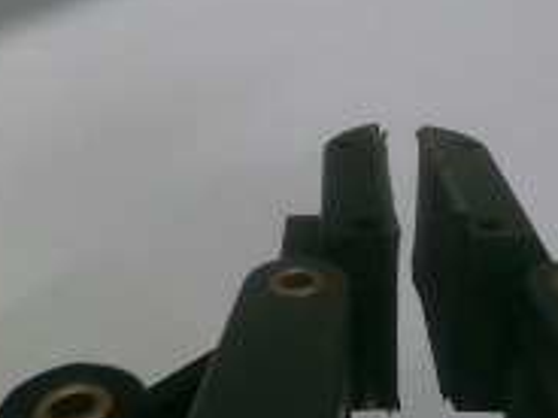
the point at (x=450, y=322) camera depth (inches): 3
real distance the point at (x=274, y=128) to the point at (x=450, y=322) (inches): 4
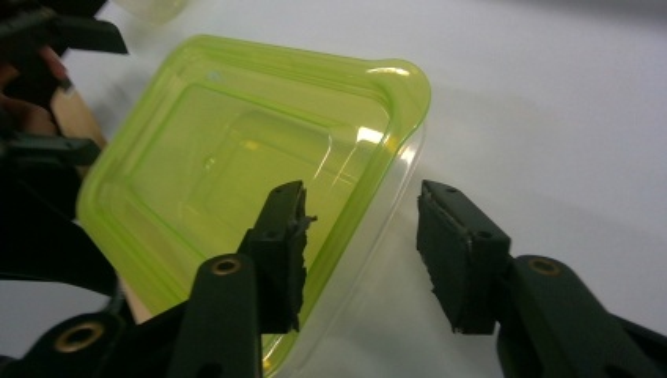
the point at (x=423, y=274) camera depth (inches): 5
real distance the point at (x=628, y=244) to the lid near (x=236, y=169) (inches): 7
